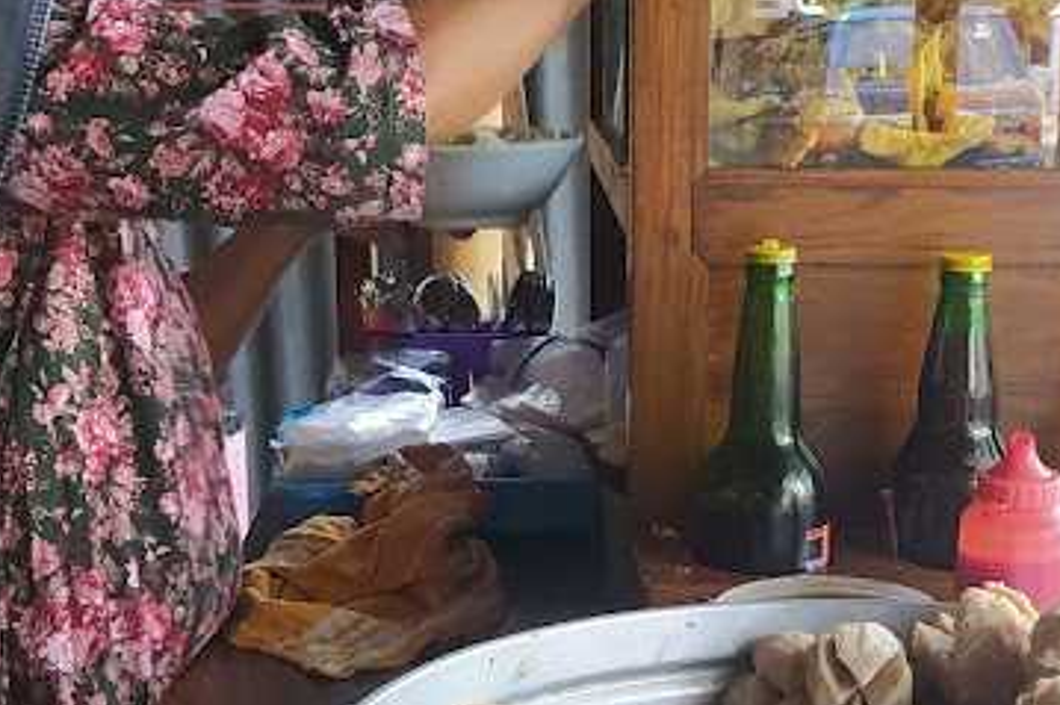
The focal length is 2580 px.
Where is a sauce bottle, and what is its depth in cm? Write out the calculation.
Location: (763, 443)
Endpoints: (757, 576), (772, 243)
Size in pixels = √((772 - 757)² + (576 - 243)²) = 333 px
True size ≈ 28.4 cm
Depth = focal length × true size / size in pixels = 2580 × 28.4 / 333 = 220.0 cm
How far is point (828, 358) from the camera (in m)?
2.30
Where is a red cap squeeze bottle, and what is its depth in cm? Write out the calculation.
Location: (1020, 529)
Endpoints: (1017, 432), (1037, 606)
Size in pixels = √((1037 - 1017)² + (606 - 432)²) = 175 px
True size ≈ 12.5 cm
Depth = focal length × true size / size in pixels = 2580 × 12.5 / 175 = 184.3 cm
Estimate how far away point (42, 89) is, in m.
2.15
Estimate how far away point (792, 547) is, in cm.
219.3
